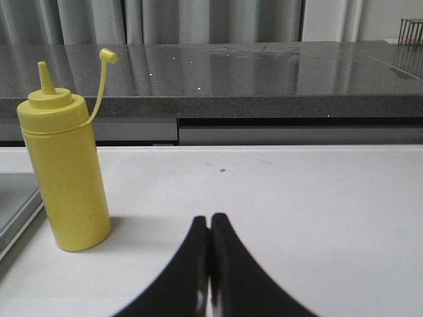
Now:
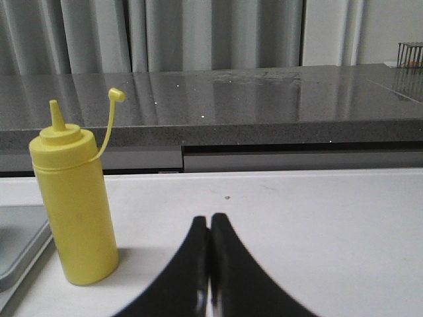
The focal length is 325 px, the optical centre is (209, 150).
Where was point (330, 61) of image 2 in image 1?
[330, 37]
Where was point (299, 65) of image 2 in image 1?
[299, 40]
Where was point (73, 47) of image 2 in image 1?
[65, 17]
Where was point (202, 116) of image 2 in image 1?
[198, 88]
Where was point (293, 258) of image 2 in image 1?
[286, 229]
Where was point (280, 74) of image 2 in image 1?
[279, 49]
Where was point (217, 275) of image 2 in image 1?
on the gripper
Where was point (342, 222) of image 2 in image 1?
[336, 196]
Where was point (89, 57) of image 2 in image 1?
[82, 28]
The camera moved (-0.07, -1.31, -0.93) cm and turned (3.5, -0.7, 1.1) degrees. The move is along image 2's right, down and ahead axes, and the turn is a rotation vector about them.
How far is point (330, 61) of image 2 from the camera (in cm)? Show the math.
Same point in image 1: (330, 37)
Lens distortion: small
Corrected for the turn = (330, 37) rotated by (-3.5, 0.7, -1.1) degrees = (330, 56)
Disparity in y = 56 - 61 = -5 px, too small to triangulate
Depth ≈ 110.3 cm
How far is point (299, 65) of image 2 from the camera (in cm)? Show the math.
Same point in image 1: (299, 40)
Lens distortion: small
Corrected for the turn = (299, 40) rotated by (-3.5, 0.7, -1.1) degrees = (300, 60)
Disparity in y = 60 - 65 = -5 px, too small to triangulate
Depth ≈ 113.4 cm
